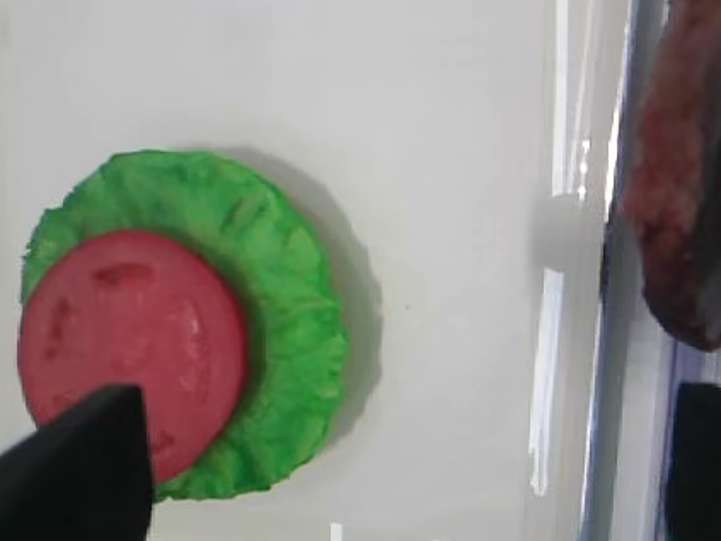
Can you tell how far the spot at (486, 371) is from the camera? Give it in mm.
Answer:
Somewhere near 270 millimetres.
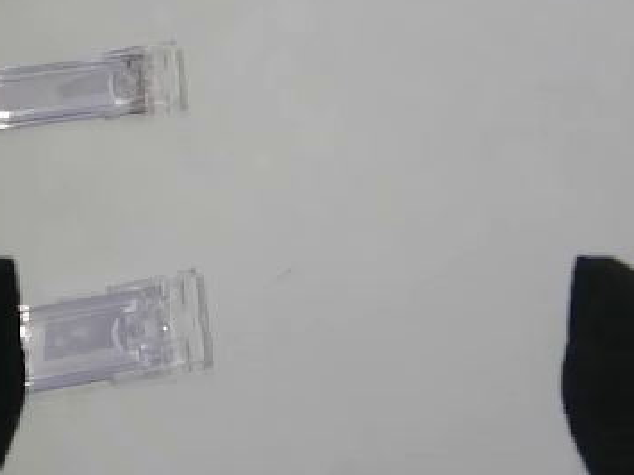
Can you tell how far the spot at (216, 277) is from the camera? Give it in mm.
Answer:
Somewhere near 356 millimetres.
